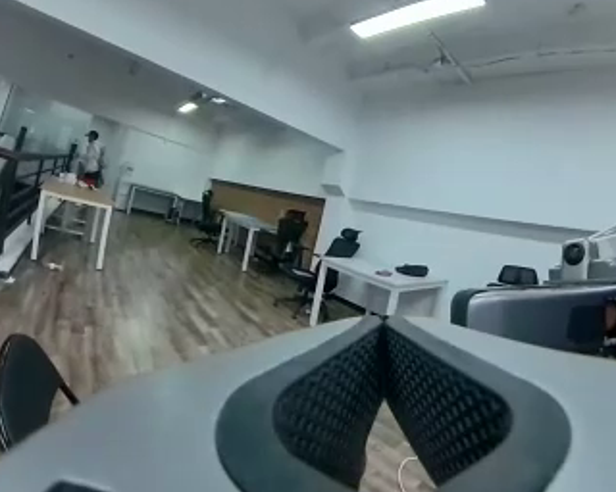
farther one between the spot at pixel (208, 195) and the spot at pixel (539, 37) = spot at pixel (208, 195)
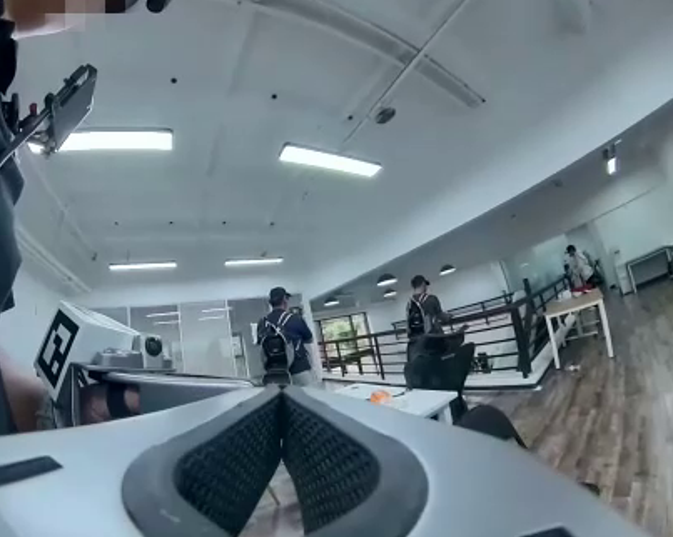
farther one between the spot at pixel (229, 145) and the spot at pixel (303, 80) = spot at pixel (229, 145)
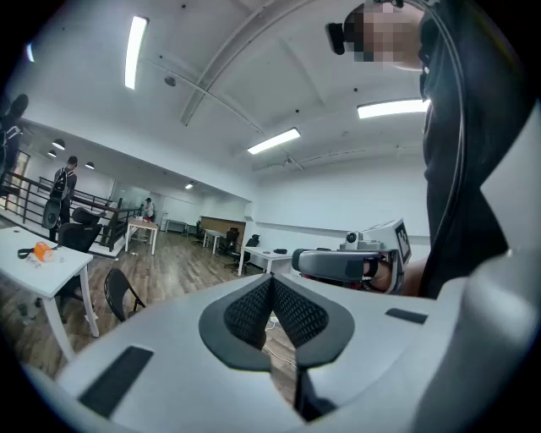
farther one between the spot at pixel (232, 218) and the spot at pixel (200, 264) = spot at pixel (232, 218)
